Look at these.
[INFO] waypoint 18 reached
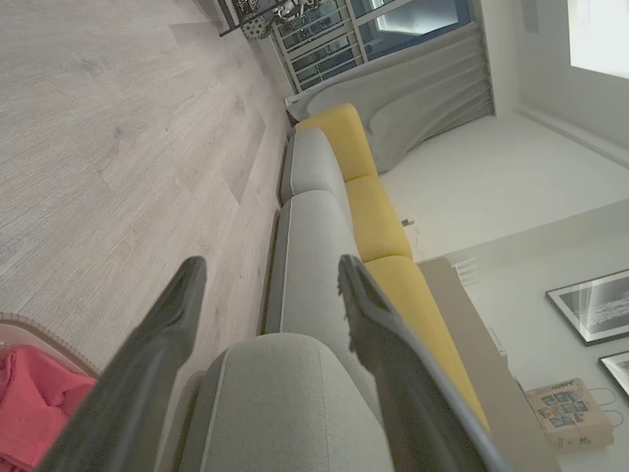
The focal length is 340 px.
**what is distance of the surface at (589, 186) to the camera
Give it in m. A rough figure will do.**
About 2.5 metres

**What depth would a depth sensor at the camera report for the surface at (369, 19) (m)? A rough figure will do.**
About 3.4 metres

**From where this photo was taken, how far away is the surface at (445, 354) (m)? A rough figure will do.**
About 1.5 metres

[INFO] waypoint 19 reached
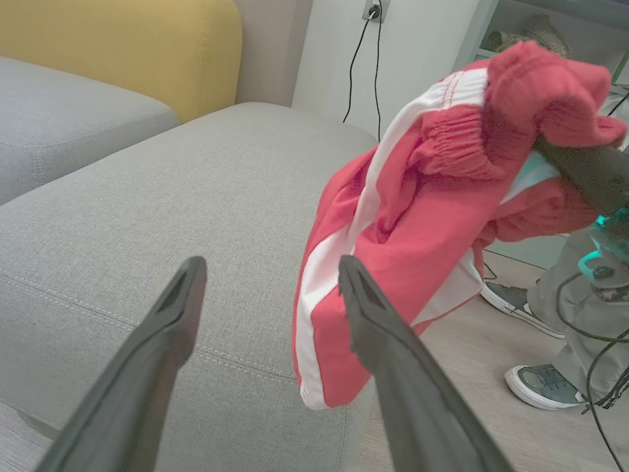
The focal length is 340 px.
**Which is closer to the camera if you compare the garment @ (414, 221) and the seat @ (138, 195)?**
The garment

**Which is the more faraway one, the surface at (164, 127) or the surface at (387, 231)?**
The surface at (164, 127)

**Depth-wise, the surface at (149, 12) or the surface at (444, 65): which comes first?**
The surface at (149, 12)

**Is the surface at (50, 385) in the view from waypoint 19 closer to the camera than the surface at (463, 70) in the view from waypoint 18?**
Yes

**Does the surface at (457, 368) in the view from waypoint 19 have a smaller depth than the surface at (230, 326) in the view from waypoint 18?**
Yes

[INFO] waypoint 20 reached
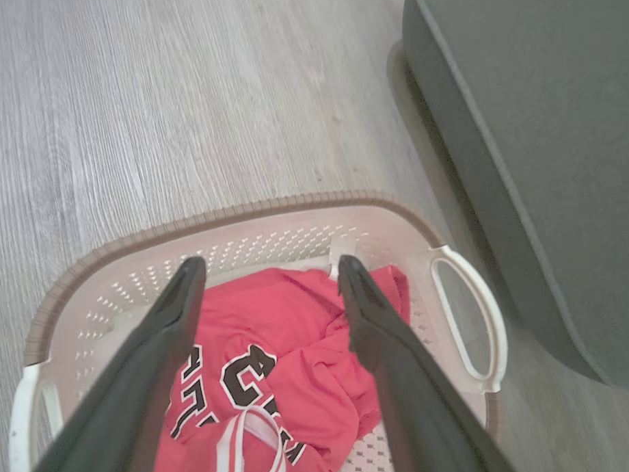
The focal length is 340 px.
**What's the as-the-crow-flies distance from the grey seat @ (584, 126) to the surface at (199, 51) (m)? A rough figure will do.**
About 0.4 metres

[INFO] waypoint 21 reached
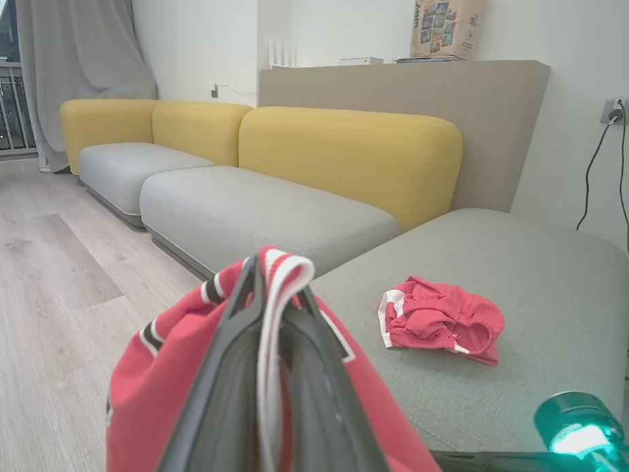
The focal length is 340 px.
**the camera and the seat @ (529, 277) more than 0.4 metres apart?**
Yes

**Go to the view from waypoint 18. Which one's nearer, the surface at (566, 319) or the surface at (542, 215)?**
The surface at (566, 319)

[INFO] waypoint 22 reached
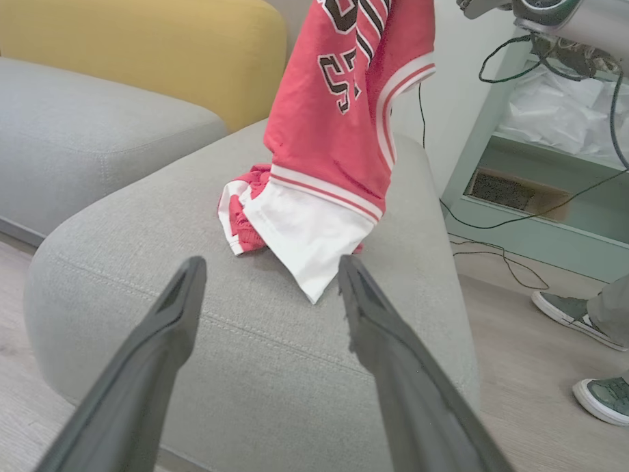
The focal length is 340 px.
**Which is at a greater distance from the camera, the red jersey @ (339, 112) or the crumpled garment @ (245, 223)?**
The crumpled garment

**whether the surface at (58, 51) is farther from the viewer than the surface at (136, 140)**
Yes

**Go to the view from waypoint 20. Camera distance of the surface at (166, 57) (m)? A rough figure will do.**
About 0.4 metres

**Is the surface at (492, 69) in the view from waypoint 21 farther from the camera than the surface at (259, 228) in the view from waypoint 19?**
Yes

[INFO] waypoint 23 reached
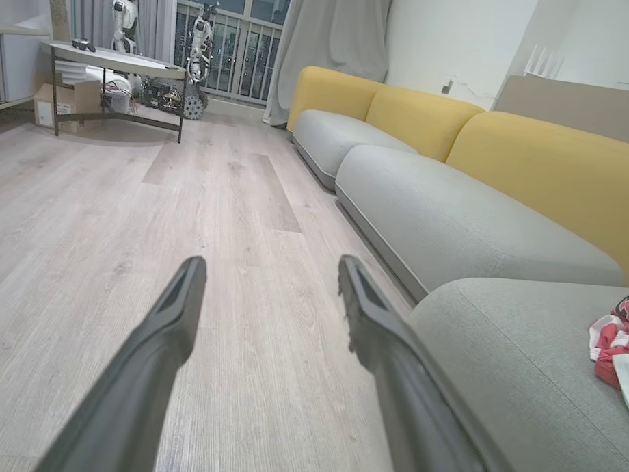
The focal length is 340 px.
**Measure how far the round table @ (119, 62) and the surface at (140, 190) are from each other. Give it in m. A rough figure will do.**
About 0.8 metres

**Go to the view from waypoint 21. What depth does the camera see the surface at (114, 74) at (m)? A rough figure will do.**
About 2.8 metres

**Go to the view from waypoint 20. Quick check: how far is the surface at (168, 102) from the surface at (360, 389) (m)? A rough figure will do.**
About 0.4 metres

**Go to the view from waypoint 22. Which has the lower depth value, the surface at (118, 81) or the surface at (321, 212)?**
The surface at (321, 212)

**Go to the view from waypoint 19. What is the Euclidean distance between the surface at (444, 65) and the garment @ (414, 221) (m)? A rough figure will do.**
About 1.4 metres

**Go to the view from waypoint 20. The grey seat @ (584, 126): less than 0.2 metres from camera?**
No

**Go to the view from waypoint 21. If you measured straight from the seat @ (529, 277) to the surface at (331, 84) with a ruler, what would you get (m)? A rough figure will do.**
About 1.4 metres

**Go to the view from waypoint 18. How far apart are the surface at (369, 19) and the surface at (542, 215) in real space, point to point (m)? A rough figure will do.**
About 2.5 metres

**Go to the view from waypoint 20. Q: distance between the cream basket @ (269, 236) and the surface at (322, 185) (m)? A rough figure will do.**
About 0.2 metres

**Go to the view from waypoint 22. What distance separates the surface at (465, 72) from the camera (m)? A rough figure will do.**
About 1.3 metres

